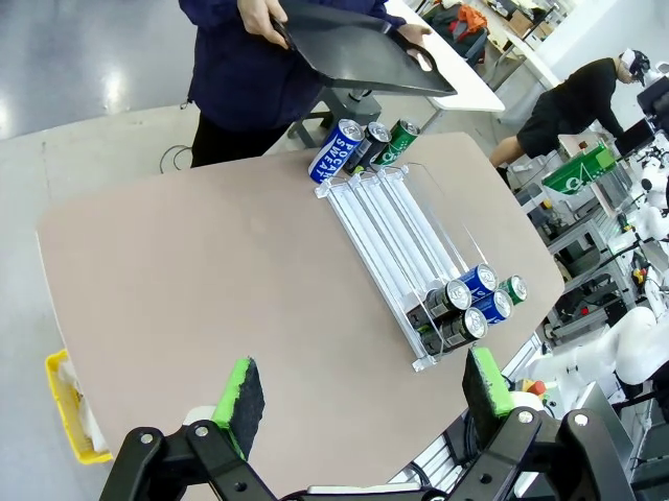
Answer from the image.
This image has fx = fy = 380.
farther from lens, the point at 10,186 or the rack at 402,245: point at 10,186
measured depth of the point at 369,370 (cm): 58.9
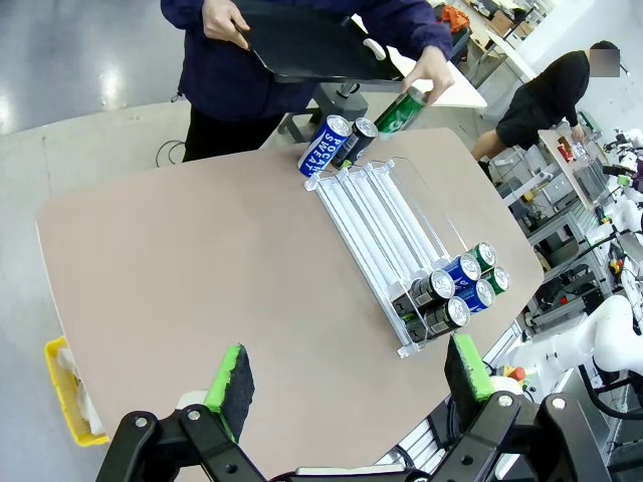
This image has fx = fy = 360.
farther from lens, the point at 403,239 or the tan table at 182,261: point at 403,239
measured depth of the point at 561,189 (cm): 238.8
